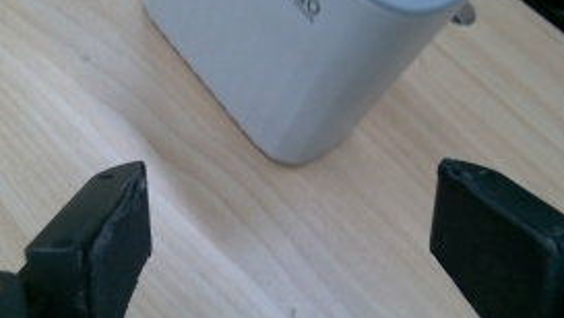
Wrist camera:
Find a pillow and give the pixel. I'd need a view that shows the pillow, and this one doesn't.
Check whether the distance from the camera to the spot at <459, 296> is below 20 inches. Yes.
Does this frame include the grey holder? Yes.
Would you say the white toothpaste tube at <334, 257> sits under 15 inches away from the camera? I can't find the white toothpaste tube in this picture.
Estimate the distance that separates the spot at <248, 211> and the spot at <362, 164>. Approx. 3.1 inches.
